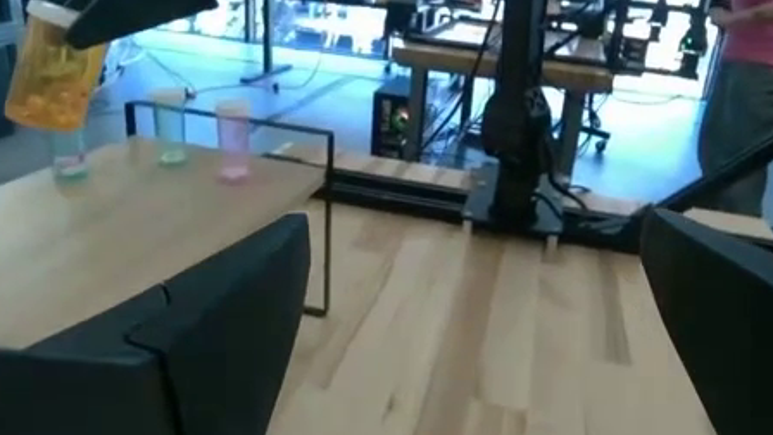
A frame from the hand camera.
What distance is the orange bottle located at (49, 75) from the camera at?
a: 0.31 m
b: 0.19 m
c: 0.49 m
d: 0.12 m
a
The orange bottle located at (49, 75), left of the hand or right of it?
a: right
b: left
b
